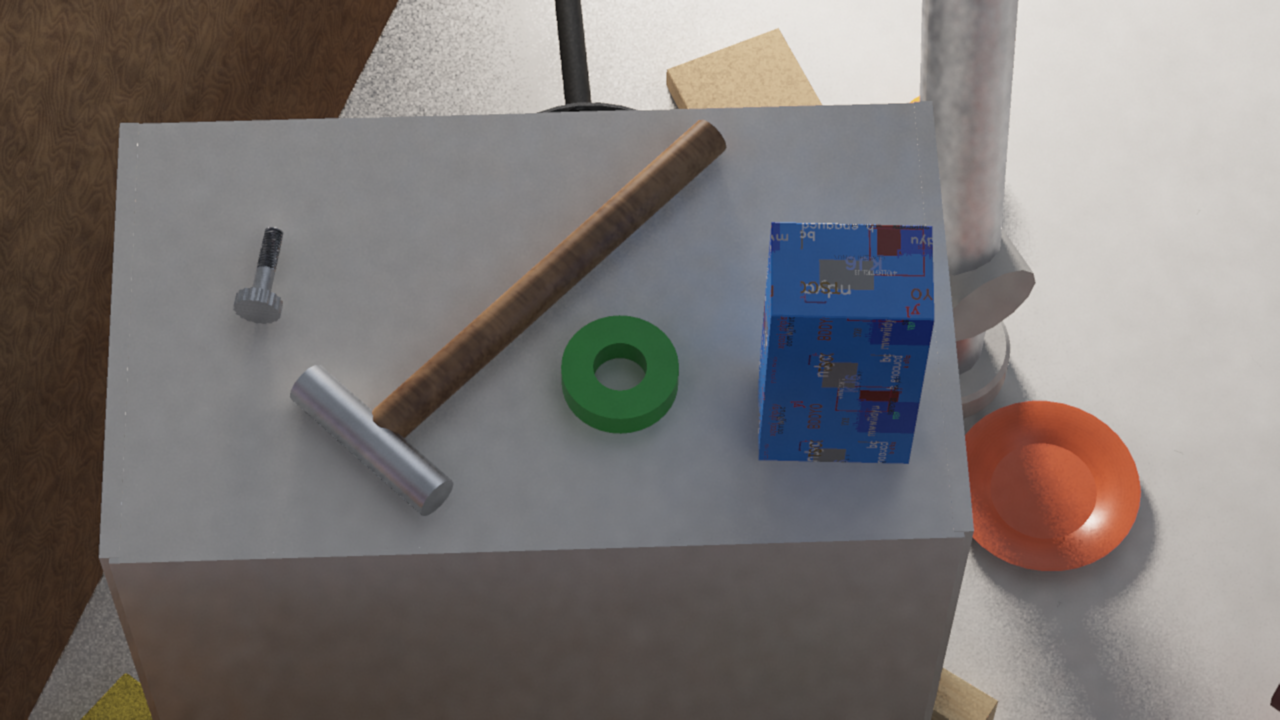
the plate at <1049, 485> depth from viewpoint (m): 2.53
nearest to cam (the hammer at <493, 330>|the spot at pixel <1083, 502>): hammer at <493, 330>
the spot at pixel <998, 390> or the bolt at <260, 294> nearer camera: bolt at <260, 294>
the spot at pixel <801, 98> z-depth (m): 2.68
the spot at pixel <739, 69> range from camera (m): 2.69
